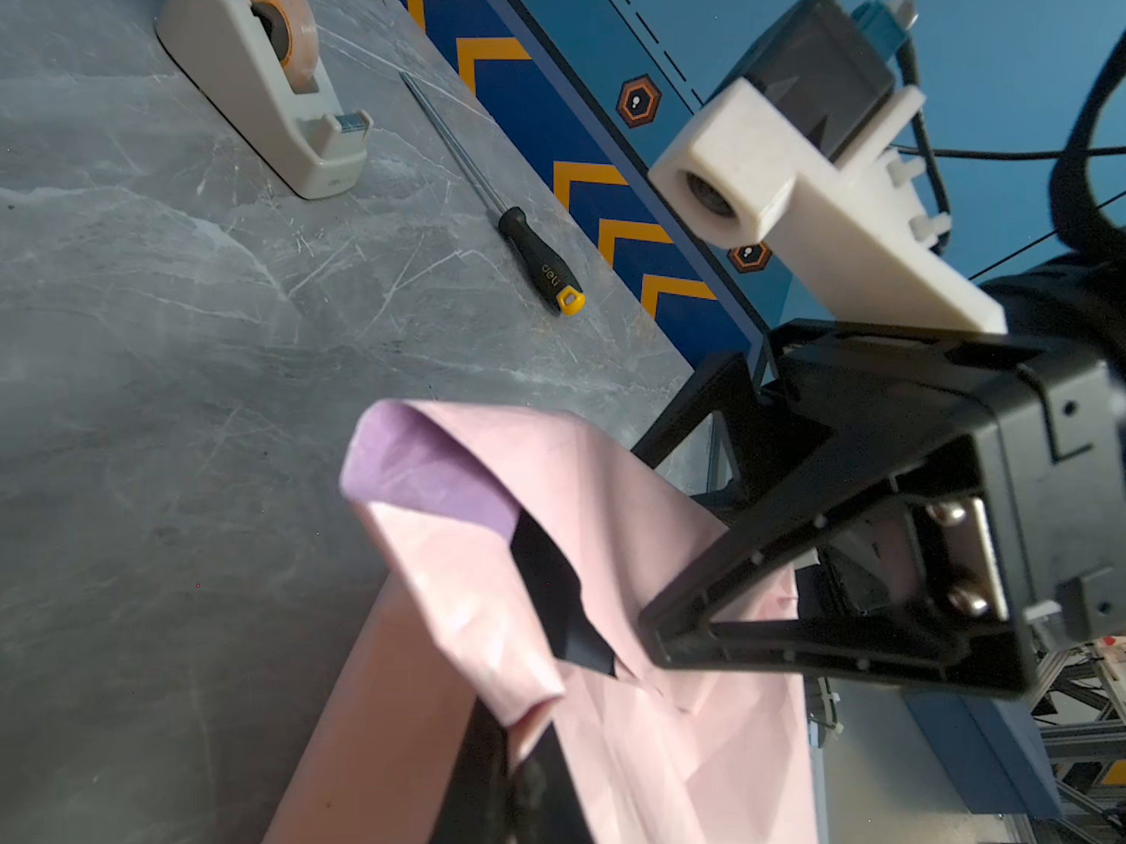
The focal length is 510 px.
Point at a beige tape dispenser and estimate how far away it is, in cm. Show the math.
Position in the image: (233, 26)
Edges: (223, 113), (315, 28)
Size in the image = √((315 - 223)² + (113 - 28)²) = 125 px
Actual size ≈ 6.7 cm
Depth = focal length × actual size / size in the image = 510 × 6.7 / 125 = 27.3 cm
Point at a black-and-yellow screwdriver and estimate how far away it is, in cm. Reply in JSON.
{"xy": [552, 276], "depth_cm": 41.7}
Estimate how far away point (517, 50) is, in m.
0.559
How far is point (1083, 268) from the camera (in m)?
0.147
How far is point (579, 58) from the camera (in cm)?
54.3
